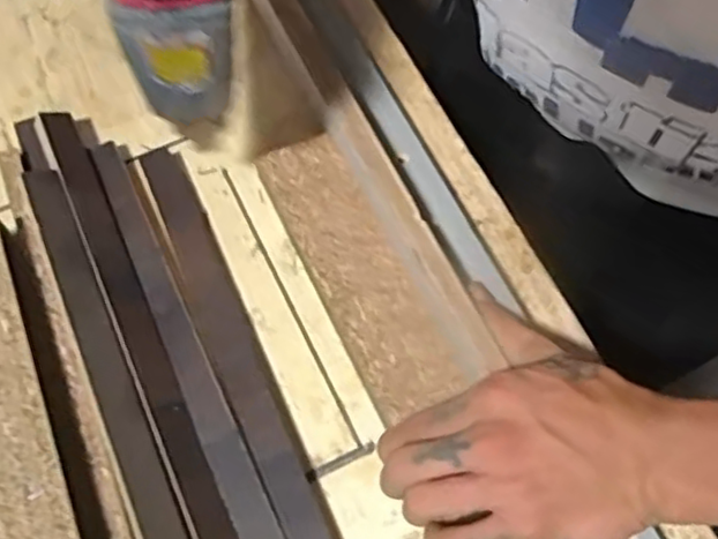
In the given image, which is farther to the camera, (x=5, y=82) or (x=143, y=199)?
(x=5, y=82)

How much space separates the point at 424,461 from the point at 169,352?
0.162 metres

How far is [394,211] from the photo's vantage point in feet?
1.347

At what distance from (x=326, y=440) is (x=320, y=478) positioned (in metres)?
0.021

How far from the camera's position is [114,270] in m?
0.425

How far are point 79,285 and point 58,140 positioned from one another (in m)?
0.103

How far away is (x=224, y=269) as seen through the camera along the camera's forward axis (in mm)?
444

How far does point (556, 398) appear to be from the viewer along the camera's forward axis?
12.98 inches

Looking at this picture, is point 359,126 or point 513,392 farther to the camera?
point 359,126

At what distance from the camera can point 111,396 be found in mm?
385

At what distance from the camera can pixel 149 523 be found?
1.171ft

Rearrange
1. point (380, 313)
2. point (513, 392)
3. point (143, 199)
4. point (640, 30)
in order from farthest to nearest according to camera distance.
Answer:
point (143, 199) → point (380, 313) → point (513, 392) → point (640, 30)

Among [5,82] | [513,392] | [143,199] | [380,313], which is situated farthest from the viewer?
[5,82]

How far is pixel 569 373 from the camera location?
0.341 metres

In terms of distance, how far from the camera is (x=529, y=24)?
287mm

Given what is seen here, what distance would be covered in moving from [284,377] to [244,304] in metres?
0.052

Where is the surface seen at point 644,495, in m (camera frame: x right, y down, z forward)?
(0.127, 0.100, 0.316)

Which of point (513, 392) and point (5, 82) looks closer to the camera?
point (513, 392)

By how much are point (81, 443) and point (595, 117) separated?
0.992 feet

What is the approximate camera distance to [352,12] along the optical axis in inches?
20.74

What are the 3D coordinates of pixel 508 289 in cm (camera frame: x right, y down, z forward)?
(8.9, 1.2, 43.0)

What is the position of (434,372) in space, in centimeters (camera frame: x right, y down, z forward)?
(4.1, 5.7, 39.6)

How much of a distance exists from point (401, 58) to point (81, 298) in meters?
0.270
